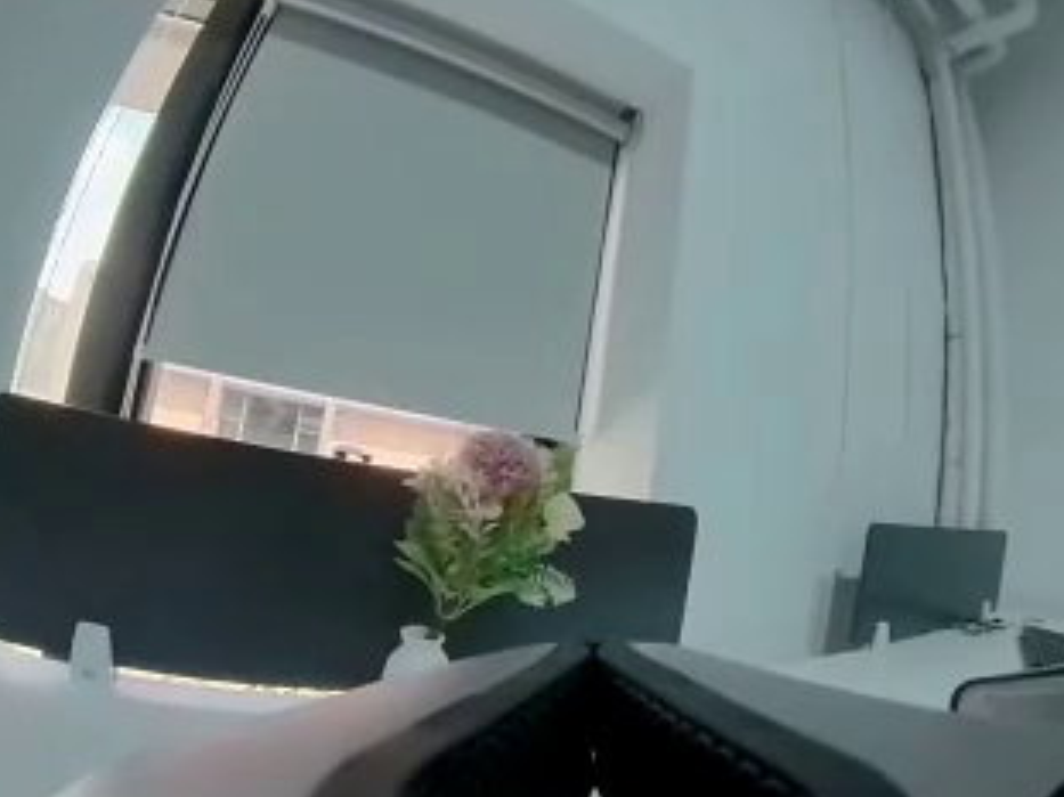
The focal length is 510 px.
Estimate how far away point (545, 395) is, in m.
0.874
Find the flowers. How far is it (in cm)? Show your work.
Location: (487, 525)
Edge pixels: (400, 555), (576, 502)
Apparent span = sqrt((576 - 400)^2 + (555 - 502)^2) = 184 px
Physical span ≈ 15.1 cm
Distance = focal length * physical span / apparent span = 510 * 15.1 / 184 = 41.9 cm
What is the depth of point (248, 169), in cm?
64.2
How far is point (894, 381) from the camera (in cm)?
113.6
